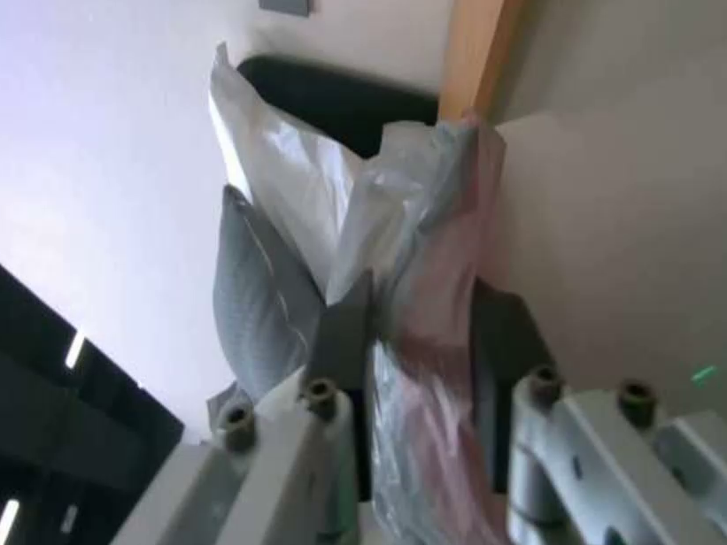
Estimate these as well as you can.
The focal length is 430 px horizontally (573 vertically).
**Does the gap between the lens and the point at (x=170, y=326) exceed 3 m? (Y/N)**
N.

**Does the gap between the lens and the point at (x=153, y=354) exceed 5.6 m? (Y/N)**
N.

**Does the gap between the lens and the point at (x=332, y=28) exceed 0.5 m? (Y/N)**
Y.

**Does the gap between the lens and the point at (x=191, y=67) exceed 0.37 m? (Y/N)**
Y.

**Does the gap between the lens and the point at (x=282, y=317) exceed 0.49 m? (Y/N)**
Y.

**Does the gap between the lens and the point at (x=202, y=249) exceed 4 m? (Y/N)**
N.

